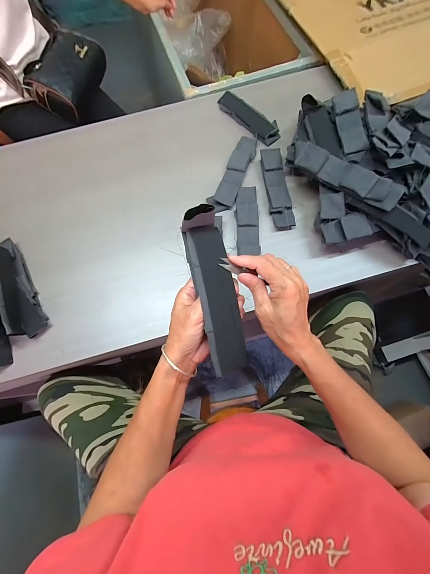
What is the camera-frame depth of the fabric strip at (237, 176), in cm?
57.3
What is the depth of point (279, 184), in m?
0.549
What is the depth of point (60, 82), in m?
0.691
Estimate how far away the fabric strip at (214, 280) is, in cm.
30.8
